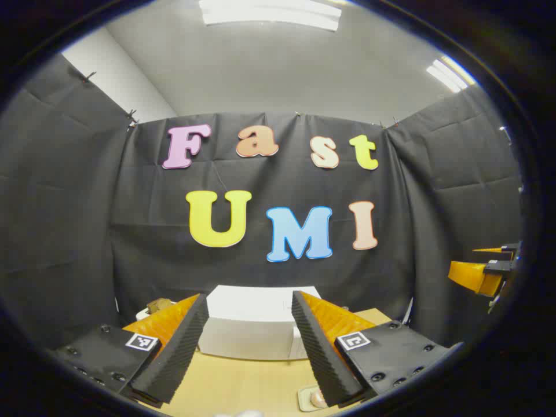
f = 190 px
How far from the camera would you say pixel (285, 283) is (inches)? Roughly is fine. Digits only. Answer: 35
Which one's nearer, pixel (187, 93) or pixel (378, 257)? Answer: pixel (378, 257)
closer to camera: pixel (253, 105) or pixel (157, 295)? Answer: pixel (157, 295)
